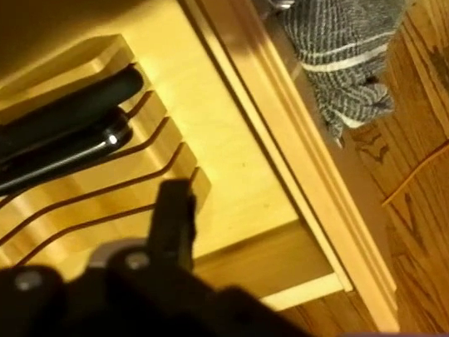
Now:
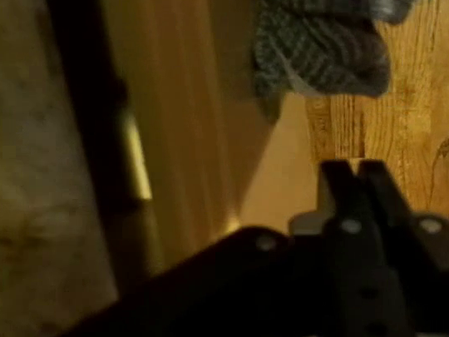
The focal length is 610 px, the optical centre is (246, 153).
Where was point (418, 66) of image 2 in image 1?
hidden
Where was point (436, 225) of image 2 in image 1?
on the gripper
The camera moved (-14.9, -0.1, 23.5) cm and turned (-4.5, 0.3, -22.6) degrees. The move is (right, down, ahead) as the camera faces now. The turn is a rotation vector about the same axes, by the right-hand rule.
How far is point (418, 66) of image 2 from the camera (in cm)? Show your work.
In image 1: hidden, so can't triangulate
Estimated depth: about 104.4 cm
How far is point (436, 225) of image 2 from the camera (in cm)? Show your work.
In image 1: it moves with the camera, so can't triangulate
Estimated depth: about 12.8 cm
